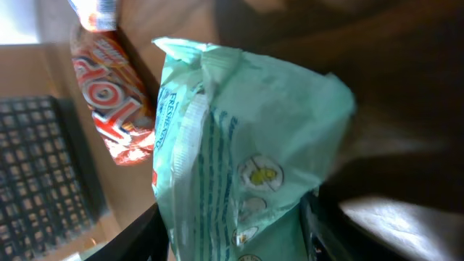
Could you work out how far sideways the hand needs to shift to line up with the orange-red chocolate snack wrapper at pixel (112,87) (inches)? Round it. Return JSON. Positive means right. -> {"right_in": -3}
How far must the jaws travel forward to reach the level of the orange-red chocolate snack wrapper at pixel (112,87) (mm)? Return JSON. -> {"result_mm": 96}
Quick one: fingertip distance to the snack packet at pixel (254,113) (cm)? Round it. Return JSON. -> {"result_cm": 5}
